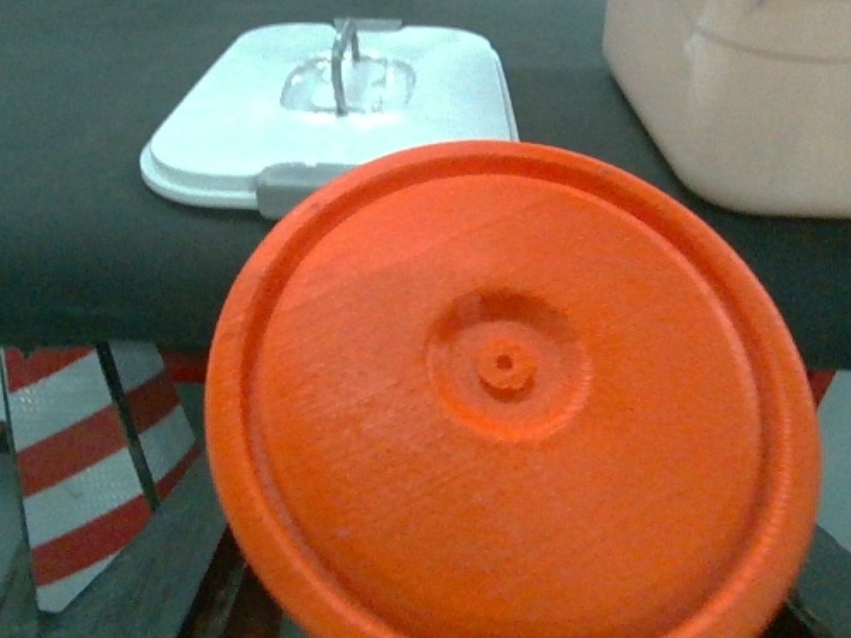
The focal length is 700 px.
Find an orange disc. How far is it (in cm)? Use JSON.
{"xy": [510, 407], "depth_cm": 6.3}
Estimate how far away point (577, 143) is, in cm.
47.8
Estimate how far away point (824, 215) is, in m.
0.370
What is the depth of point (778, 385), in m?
0.063
